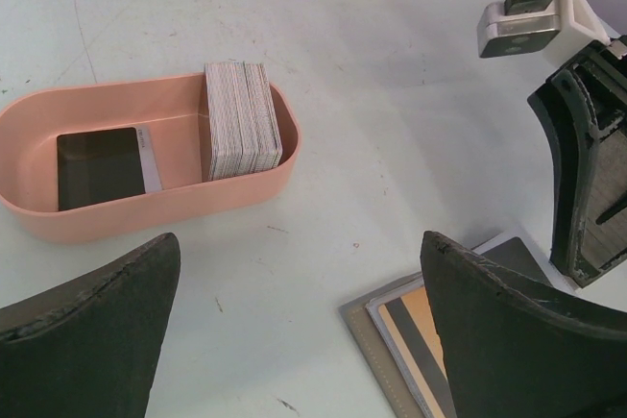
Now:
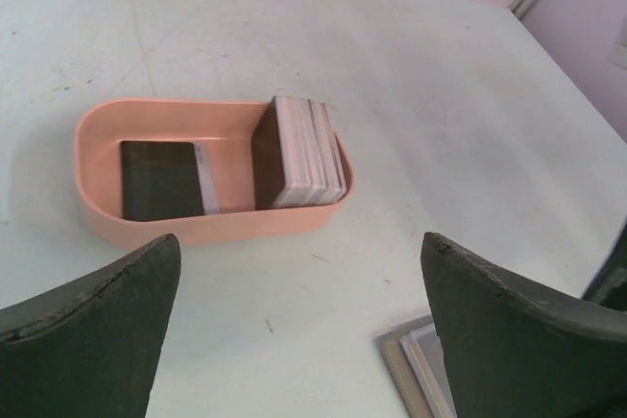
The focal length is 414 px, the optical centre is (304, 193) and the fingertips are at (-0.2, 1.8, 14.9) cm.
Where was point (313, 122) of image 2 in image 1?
[248, 85]
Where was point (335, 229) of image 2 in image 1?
[292, 195]
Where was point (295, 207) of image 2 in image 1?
[234, 176]
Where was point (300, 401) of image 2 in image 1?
[252, 380]
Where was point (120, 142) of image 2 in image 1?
[57, 137]
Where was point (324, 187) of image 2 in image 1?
[257, 151]
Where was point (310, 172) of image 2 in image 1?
[241, 137]
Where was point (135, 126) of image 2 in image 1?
[68, 118]
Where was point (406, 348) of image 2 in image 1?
[373, 313]
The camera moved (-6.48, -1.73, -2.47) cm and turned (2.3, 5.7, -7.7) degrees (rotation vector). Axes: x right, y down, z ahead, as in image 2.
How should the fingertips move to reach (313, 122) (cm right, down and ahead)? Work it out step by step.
Same point in image 1: (248, 85)
Lens distortion: small
With the camera's turn undone = (248, 85) rotated by (-2.3, -5.7, 7.7) degrees = (220, 92)
Shift in x = 220 − 313 = -93 px
Pixels from centre = 220 − 304 = -84 px
Depth = (focal length × move right − pixels from centre × move ahead) / shift = (414 × (-6.48) − (-84) × (-2.47)) / (-93) = (-2682.72 − 207.48) / (-93) = -2890.2 / (-93) = 31.1 cm
Right of the camera = (x − centre x) × depth / focal length = (313 − 304) × 31.1 / 414 = 0.7 cm
Down from the camera = (y − centre y) × depth / focal length = (122 − 193) × 31.1 / 414 = -5.3 cm
From the fingertips = (right, down, depth) − fingertips = (0.7, -5.3, 31.1) − (-0.2, 1.8, 14.9) = (0.9, -7.1, 16.2) cm
Would the fingertips close on that exact spot? no
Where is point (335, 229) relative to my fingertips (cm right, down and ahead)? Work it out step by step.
Same point in image 1: (292, 195)
Lens distortion: small
With the camera's turn undone = (292, 195) rotated by (-2.3, -5.7, 7.7) degrees = (249, 207)
Shift in x = 249 − 335 = -86 px
Pixels from centre = 249 − 304 = -55 px
Depth = (focal length × move right − pixels from centre × move ahead) / shift = (414 × (-6.48) − (-55) × (-2.47)) / (-86) = (-2682.72 − 135.85) / (-86) = -2818.57 / (-86) = 32.8 cm
Right of the camera = (x − centre x) × depth / focal length = (335 − 304) × 32.8 / 414 = 2.5 cm
Down from the camera = (y − centre y) × depth / focal length = (229 − 193) × 32.8 / 414 = 2.9 cm
From the fingertips = (right, down, depth) − fingertips = (2.5, 2.9, 32.8) − (-0.2, 1.8, 14.9) = (2.7, 1.1, 17.9) cm
Would the fingertips close on that exact spot? no
